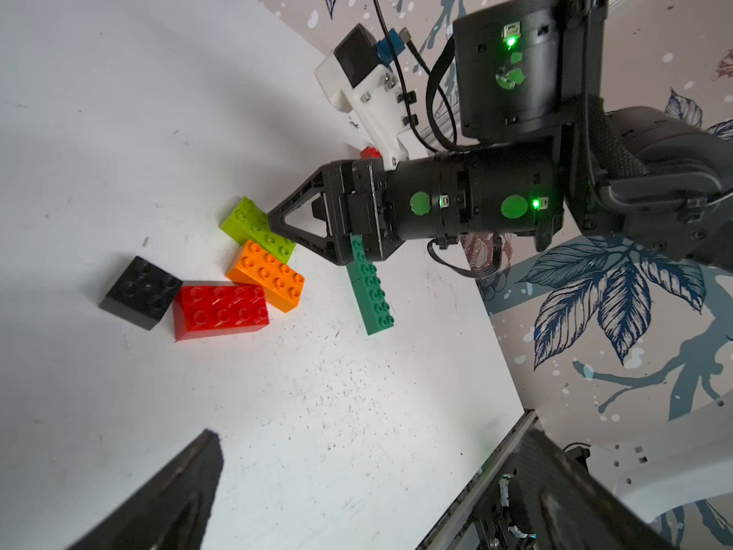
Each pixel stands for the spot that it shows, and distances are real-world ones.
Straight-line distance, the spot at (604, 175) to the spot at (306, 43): 0.556 m.
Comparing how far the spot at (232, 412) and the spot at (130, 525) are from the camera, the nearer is the spot at (130, 525).
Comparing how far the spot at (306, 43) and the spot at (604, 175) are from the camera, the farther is the spot at (306, 43).
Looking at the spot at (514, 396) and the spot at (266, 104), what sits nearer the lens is the spot at (266, 104).
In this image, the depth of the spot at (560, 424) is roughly 0.686 m.
